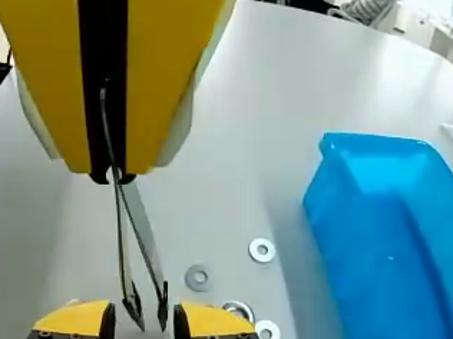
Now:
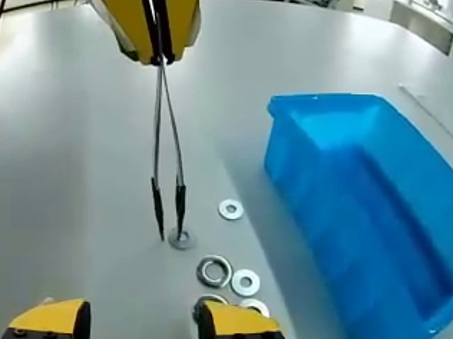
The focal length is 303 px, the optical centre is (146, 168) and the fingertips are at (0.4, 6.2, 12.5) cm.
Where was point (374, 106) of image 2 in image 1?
[422, 154]
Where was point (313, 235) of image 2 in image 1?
[341, 291]
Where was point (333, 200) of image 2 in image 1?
[367, 253]
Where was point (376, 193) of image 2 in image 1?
[410, 251]
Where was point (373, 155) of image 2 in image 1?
[413, 207]
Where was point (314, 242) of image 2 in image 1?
[342, 299]
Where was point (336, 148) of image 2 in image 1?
[378, 194]
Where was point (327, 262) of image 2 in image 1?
[351, 324]
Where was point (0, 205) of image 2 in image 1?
[11, 209]
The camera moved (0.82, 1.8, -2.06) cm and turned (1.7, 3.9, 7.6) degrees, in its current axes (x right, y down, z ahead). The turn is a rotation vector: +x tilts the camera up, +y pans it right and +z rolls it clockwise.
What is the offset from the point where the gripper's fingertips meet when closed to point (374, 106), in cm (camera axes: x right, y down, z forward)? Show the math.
Same point in image 1: (422, 154)
Lens distortion: large, but it has little effect on this depth
Without the rotation = (422, 154) rotated by (-1.7, -3.9, -7.6) degrees = (382, 131)
Shift in y = 131 − 106 = 25 px
Pixels from centre = 131 − 168 = -37 px
Depth = (focal length × move down − pixels from centre × move ahead) ÷ shift = (303 × 1.8 − (-37) × (-2.06)) ÷ 25 = (545.4 − 76.22) ÷ 25 = 469.18 ÷ 25 = 18.8 cm
Right of the camera ≈ 18.2 cm
Down from the camera ≈ -4.9 cm
Offset = (right, down, depth) − fingertips = (18.2, -4.9, 18.8) − (0.4, 6.2, 12.5) = (17.8, -11.1, 6.3) cm
Is that point where the fingertips would close? no
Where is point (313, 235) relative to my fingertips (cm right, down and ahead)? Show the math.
Same point in image 1: (341, 291)
Lens distortion: too large to triangulate
Estimated depth ≈ 15.2 cm
Right of the camera ≈ 9.5 cm
Down from the camera ≈ 3.8 cm
Offset = (right, down, depth) − fingertips = (9.5, 3.8, 15.2) − (0.4, 6.2, 12.5) = (9.1, -2.4, 2.7) cm
Is that point where the fingertips would close? no
